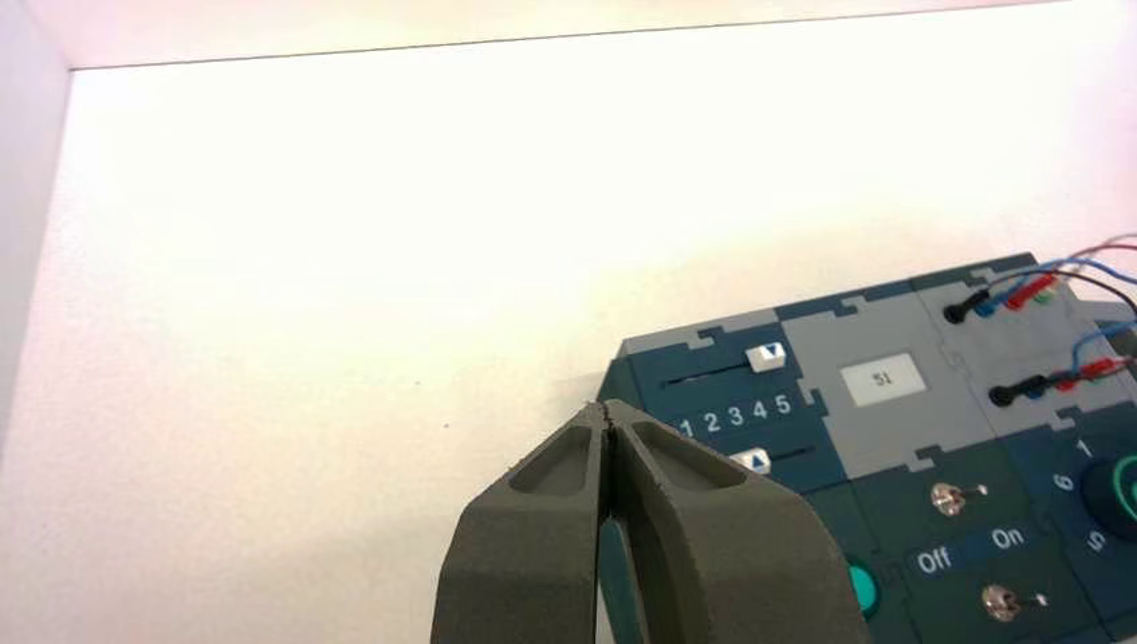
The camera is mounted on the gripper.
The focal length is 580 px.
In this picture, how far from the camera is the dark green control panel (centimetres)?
31.4 cm
